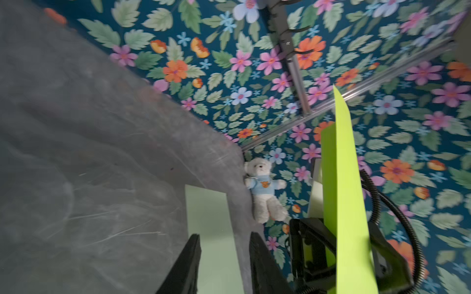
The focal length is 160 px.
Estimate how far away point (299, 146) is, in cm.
86.9
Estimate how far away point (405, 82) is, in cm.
69.2
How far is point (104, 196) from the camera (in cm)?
28.9
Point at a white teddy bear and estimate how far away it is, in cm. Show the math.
Position in the image: (262, 185)
Opposite edges: (251, 191), (285, 187)
Apparent size = √((285 − 251)² + (191 − 187)²) = 34 px
Real size ≈ 18.5 cm
Distance from the camera = focal length × real size / apparent size = 160 × 18.5 / 34 = 87.1 cm
